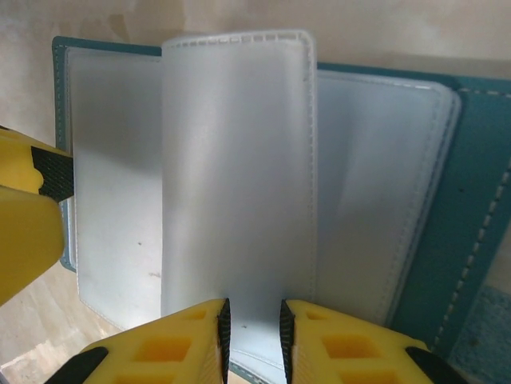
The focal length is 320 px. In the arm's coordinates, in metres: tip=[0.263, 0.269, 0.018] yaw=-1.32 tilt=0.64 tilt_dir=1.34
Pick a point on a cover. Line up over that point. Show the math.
Cover: pixel (471, 232)
Where the gripper would land: (259, 312)
Offset right in the image: about 0.050 m
Offset up in the image: about 0.031 m
Image right, in the arm's axes = (cos(yaw), sin(yaw)) = (cos(-1.32), sin(-1.32)) = (0.248, -0.969)
Image up, in the arm's axes = (-sin(yaw), cos(yaw)) = (0.969, 0.248)
Move = offset right * image right + offset up * image up = 0.050 * (0.248, -0.969) + 0.031 * (0.969, 0.248) = (0.042, -0.041) m
New position = tip + move = (0.263, 0.269) + (0.042, -0.041) = (0.305, 0.228) m
Length of the move = sqrt(0.042^2 + (-0.041)^2) = 0.059 m
Already lined up (within 0.02 m)? 0.059 >= 0.02, so no
